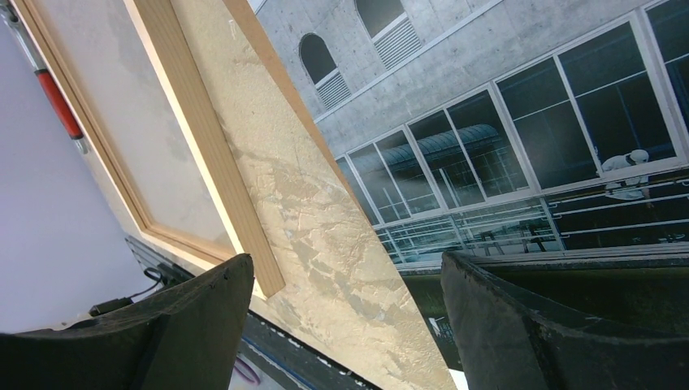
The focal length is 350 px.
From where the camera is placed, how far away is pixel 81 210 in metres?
0.70

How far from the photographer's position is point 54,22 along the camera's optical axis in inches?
15.27

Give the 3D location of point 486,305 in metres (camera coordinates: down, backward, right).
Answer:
(0.029, -0.098, 0.038)

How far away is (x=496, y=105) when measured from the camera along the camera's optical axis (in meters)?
0.11

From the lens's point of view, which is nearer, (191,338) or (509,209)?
(191,338)

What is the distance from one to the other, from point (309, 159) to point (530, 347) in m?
0.14

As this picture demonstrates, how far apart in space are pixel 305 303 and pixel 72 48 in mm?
382

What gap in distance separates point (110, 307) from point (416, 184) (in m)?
0.54

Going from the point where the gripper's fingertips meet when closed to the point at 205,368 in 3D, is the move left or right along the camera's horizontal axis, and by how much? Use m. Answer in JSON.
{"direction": "left", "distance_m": 0.038}

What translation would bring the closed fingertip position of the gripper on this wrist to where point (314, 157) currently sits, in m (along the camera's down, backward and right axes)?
(-0.048, -0.037, -0.017)

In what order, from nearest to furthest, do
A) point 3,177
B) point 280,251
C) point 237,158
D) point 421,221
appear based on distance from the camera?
point 421,221 → point 237,158 → point 280,251 → point 3,177

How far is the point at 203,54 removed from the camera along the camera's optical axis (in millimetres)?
211

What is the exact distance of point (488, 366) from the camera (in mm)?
96

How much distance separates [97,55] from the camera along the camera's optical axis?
1.117ft

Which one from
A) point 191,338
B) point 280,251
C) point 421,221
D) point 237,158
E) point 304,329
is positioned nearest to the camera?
point 191,338

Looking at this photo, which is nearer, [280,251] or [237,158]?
[237,158]

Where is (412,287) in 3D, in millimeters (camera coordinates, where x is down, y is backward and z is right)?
(43, -172, 30)

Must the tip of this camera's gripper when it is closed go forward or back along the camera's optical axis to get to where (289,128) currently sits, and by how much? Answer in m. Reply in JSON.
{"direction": "forward", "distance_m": 0.039}

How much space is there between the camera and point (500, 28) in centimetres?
9.7

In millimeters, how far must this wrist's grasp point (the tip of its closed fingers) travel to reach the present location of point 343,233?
51

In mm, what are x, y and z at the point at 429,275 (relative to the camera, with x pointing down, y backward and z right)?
(35, -161, 36)

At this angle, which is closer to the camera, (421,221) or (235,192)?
(421,221)

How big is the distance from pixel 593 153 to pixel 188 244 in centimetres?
39.1

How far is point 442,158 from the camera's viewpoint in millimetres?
128

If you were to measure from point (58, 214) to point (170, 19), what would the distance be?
664 millimetres

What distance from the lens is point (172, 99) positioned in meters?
0.22

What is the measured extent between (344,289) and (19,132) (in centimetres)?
73.0
